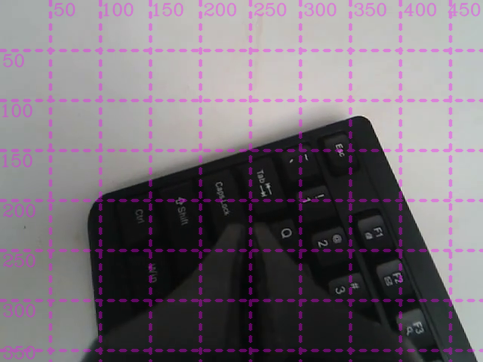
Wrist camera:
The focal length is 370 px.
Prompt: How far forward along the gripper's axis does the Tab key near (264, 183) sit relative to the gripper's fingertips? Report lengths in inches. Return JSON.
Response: {"value_in": 2.0}

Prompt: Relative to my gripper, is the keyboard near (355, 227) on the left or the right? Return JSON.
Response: {"value": "right"}

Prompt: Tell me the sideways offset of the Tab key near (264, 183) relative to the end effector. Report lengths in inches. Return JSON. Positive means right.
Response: {"right_in": 0.4}

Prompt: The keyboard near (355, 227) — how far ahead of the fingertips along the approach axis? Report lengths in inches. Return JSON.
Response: {"value_in": 1.5}

